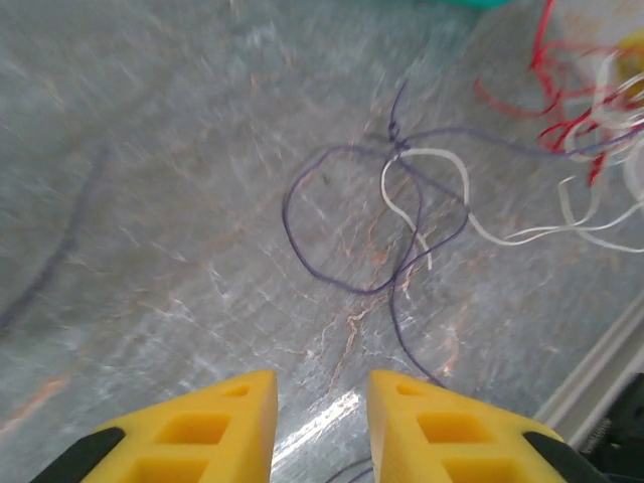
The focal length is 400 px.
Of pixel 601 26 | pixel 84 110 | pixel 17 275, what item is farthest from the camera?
pixel 601 26

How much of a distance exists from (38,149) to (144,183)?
0.161ft

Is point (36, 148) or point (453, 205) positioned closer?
point (36, 148)

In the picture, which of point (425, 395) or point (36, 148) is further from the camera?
point (36, 148)

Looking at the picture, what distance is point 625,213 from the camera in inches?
16.26

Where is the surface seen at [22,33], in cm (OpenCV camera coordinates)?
(-14.6, -10.3, 19.4)

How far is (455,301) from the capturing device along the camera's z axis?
0.287 m

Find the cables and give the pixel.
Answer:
(398, 144)

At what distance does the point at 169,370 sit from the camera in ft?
0.645

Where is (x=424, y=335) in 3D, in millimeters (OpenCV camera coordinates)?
(73, 63, 269)

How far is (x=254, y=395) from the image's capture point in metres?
0.077

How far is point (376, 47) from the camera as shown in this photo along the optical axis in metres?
0.298

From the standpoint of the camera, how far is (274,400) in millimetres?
92

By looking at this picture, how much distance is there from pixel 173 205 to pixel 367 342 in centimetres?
14.2

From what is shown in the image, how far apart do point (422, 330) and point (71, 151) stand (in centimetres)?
23.2

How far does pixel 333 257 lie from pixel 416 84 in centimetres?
16.1

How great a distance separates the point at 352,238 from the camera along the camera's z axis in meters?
0.258

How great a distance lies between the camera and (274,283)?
0.751ft
